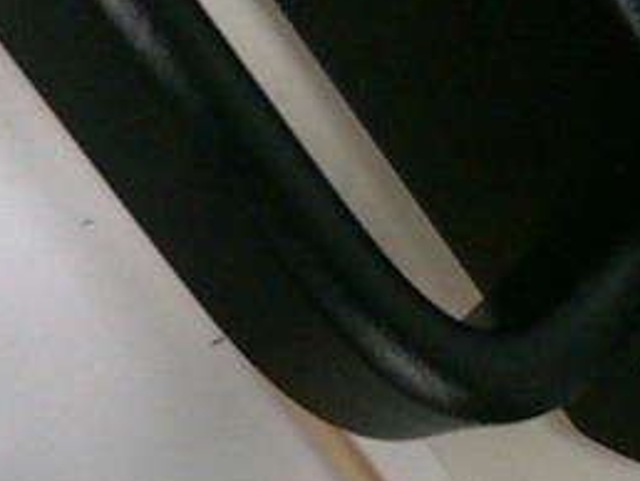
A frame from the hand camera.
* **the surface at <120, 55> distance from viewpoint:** 0.071 metres.
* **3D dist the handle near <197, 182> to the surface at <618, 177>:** 0.039 metres.
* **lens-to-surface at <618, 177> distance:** 0.091 metres.
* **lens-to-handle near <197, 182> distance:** 0.072 metres.
